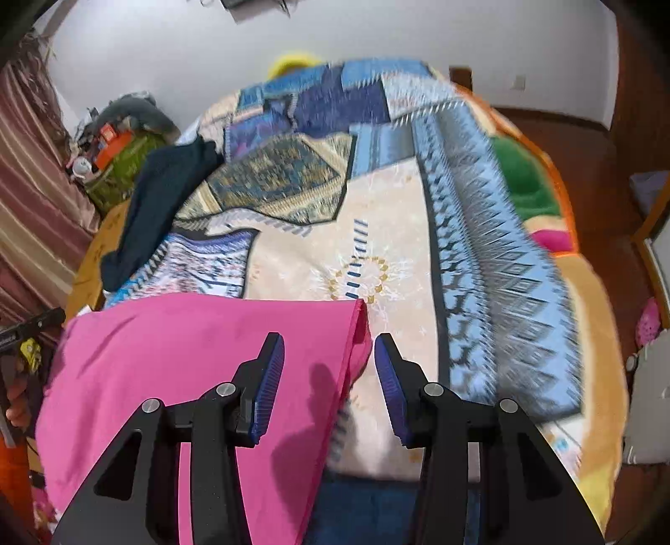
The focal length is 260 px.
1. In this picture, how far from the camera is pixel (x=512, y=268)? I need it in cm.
about 13.5 cm
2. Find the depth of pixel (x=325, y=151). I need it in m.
about 0.332 m
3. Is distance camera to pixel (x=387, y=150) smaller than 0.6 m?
yes
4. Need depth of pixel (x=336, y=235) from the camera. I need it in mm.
about 251 mm
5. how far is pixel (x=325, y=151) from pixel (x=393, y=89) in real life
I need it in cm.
about 19.4 cm
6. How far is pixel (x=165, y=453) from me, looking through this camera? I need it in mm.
about 51 mm
